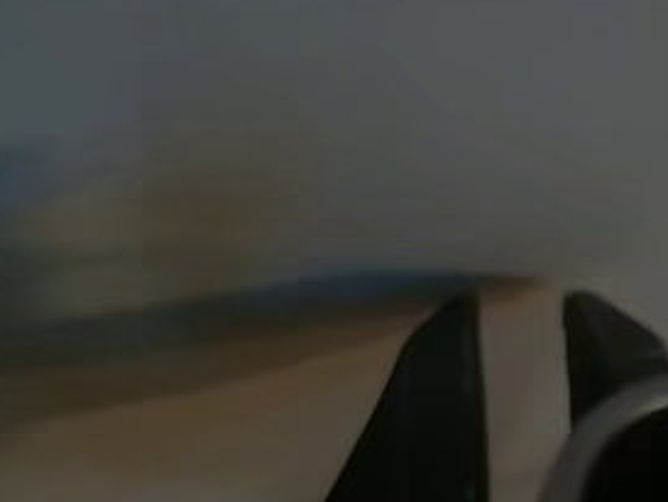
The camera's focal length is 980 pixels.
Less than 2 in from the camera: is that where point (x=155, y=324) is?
no

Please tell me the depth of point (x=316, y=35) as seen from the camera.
2.9 in

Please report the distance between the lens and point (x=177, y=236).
3.8 in

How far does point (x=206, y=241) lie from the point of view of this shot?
3.9 in

